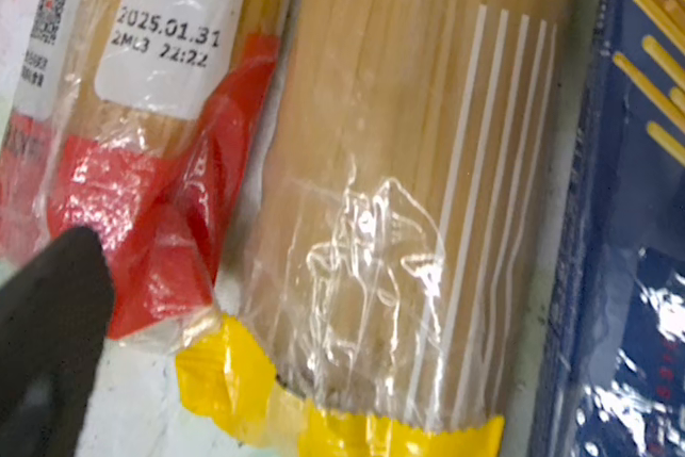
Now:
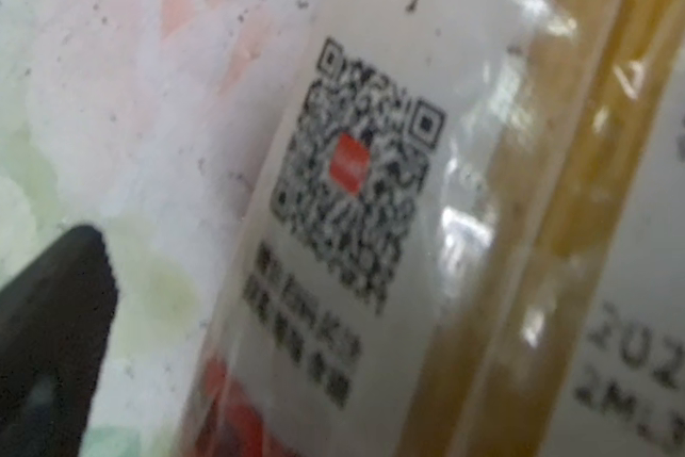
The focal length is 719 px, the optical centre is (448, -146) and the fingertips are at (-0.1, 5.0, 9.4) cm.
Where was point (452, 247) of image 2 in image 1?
[74, 8]
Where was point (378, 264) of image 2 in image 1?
[53, 27]
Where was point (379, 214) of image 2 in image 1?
[56, 8]
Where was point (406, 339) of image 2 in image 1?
[59, 48]
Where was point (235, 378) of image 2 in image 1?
[14, 107]
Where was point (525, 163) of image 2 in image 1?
out of view
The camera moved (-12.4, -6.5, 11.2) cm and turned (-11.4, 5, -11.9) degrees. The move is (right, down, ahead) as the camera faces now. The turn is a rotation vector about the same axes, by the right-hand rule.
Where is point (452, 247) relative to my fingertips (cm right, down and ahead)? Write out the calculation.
In image 1: (74, 8)
Lens distortion: small
Corrected for the turn = (74, 8) rotated by (11.4, -5, 11.9) degrees = (-14, -222)
Parallax in y = -222 − 247 = -469 px
Pixels from centre = -222 − (-146) = -76 px
Depth = (focal length × move down − pixels from centre × move ahead) / parallax = (719 × (-6.5) − (-76) × 11.2) / (-469) = (-4673.5 − (-851.2)) / (-469) = -3822.3 / (-469) = 8.1 cm
Right of the camera ≈ 0.0 cm
Down from the camera ≈ 4.1 cm
From the fingertips = (right, down, depth) − fingertips = (0.0, 4.1, 8.1) − (-0.1, 5.0, 9.4) = (0.1, -0.9, -1.3) cm
Would the fingertips close on that exact spot? maybe
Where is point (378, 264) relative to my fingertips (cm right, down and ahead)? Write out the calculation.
In image 1: (53, 27)
Lens distortion: small
Corrected for the turn = (53, 27) rotated by (11.4, -5, 11.9) degrees = (-39, -207)
Parallax in y = -207 − 264 = -471 px
Pixels from centre = -207 − (-146) = -61 px
Depth = (focal length × move down − pixels from centre × move ahead) / parallax = (719 × (-6.5) − (-61) × 11.2) / (-471) = (-4673.5 − (-683.2)) / (-471) = -3990.3 / (-471) = 8.5 cm
Right of the camera ≈ -0.8 cm
Down from the camera ≈ 4.5 cm
From the fingertips = (right, down, depth) − fingertips = (-0.8, 4.5, 8.5) − (-0.1, 5.0, 9.4) = (-0.7, -0.5, -0.9) cm
Would the fingertips close on that exact spot? yes
